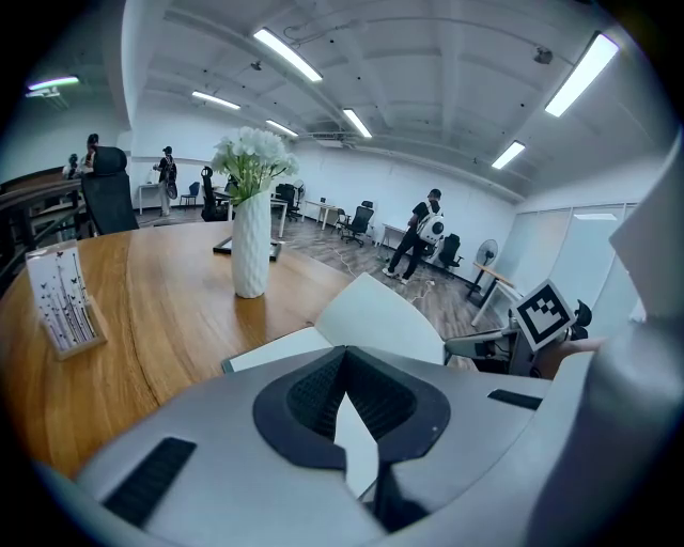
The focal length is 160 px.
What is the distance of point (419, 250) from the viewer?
9.056 feet

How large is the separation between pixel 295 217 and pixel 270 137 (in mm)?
5641

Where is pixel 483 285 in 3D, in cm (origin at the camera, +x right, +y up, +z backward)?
(382.1, -43.5, -355.2)

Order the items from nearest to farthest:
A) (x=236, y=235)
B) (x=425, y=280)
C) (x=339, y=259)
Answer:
(x=236, y=235)
(x=339, y=259)
(x=425, y=280)

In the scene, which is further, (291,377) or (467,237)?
(467,237)

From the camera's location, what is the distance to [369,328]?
236 millimetres

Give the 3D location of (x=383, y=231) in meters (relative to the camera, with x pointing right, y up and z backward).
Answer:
(1.221, 1.166, -4.716)

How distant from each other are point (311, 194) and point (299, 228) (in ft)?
6.368

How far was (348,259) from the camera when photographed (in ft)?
10.310

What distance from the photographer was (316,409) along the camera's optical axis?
71 mm

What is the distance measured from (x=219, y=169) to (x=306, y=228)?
4.557 m

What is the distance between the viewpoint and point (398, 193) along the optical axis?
4.375 metres

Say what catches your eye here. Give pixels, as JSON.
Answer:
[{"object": "white page", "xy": [384, 315]}]

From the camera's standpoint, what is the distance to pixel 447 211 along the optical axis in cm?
389.2

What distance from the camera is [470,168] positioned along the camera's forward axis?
312.9cm

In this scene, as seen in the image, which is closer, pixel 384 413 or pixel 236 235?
pixel 384 413

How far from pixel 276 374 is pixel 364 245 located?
4644mm

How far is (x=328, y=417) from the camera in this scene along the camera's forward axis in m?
0.080
